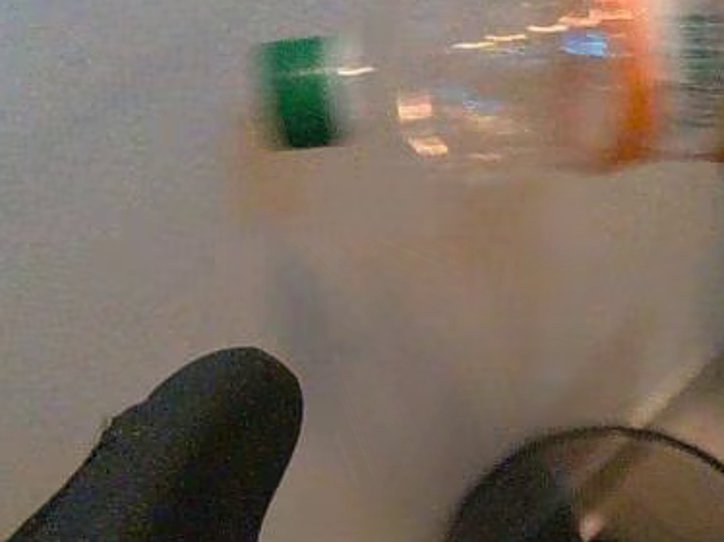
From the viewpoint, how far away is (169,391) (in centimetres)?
8.7

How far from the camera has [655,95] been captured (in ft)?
0.668

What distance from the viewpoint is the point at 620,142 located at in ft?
0.708

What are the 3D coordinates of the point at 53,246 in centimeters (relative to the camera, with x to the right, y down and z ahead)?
(-10.4, -0.7, 29.0)

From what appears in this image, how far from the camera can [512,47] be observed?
0.802 ft

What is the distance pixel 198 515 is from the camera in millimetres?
75

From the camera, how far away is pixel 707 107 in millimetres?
203

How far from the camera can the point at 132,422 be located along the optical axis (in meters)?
0.081

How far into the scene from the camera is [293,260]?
1.158 ft

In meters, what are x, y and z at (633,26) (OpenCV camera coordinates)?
(0.069, -0.062, 0.201)

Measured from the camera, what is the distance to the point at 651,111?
0.206 m
